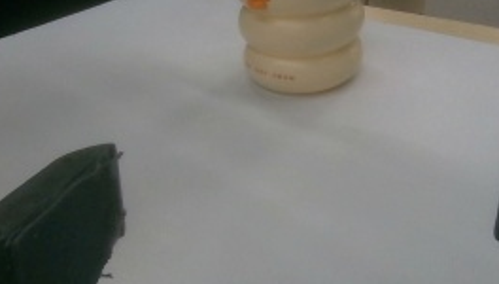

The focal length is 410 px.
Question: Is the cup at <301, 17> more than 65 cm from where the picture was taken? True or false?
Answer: False.

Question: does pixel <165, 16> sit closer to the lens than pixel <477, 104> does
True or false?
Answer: False.

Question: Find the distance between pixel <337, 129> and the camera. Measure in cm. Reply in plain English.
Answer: That's 29 cm.

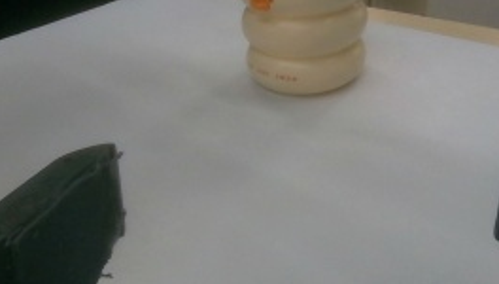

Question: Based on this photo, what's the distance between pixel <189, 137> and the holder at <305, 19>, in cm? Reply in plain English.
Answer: That's roughly 12 cm.

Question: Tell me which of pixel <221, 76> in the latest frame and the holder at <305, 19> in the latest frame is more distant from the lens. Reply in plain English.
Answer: It's pixel <221, 76> in the latest frame.

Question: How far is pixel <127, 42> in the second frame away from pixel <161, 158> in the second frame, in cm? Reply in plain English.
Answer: Looks like 23 cm.

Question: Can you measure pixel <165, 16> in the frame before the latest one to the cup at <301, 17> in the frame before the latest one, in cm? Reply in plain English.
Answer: Around 28 cm, point to point.

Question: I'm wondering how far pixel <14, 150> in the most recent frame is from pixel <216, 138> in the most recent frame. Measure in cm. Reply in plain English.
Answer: My estimate is 15 cm.

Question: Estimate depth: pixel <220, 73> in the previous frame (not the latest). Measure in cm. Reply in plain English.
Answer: Approximately 38 cm.

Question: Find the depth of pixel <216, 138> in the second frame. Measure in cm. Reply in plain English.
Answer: The depth is 30 cm.

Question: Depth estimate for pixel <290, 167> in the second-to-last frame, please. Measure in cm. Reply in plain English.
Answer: About 26 cm from the camera.

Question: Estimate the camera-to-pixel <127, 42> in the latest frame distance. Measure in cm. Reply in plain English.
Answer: Close to 47 cm.

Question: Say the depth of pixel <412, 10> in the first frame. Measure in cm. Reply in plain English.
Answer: Roughly 166 cm.

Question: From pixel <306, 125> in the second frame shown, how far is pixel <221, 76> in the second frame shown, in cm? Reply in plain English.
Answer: ~11 cm

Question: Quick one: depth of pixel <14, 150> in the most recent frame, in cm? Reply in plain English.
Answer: Looks like 32 cm.

